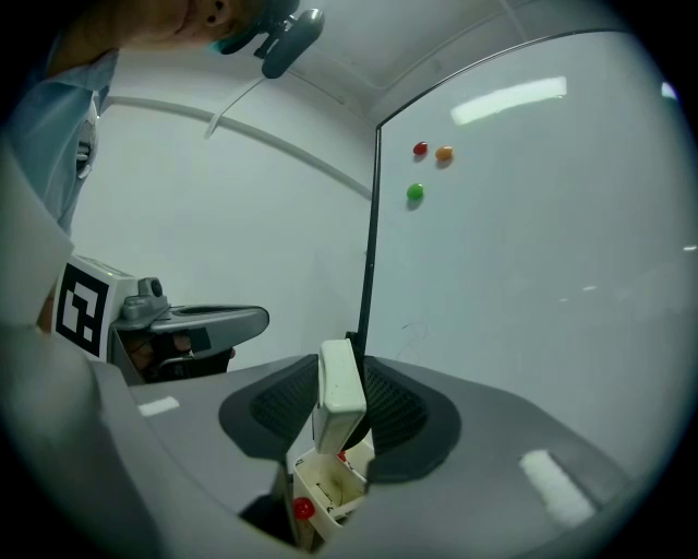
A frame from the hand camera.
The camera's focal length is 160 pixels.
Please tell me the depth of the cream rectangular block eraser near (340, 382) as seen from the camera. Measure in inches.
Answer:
About 3.8 in
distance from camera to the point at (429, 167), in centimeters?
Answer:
About 22.2 cm
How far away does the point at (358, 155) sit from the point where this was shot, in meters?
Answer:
About 1.203 m
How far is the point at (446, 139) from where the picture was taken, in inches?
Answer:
About 7.9 in
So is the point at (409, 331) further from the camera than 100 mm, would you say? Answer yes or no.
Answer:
Yes
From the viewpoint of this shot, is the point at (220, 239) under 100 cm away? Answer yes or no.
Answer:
Yes
